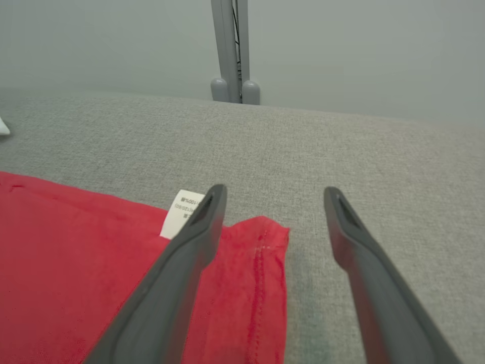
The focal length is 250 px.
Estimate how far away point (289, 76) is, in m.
0.513
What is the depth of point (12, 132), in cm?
21.7
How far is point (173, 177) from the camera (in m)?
0.186
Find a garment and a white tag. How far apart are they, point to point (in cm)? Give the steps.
Garment: pixel (59, 244), depth ≈ 13.9 cm
White tag: pixel (188, 198), depth ≈ 16.5 cm
Offset across the image ≈ 7.1 cm
Depth offset = 16.5 - 13.9 = 2.6 cm
Distance = √(offset across the image² + depth offset²) = √(7.1² + 2.6²) = 7.6 cm
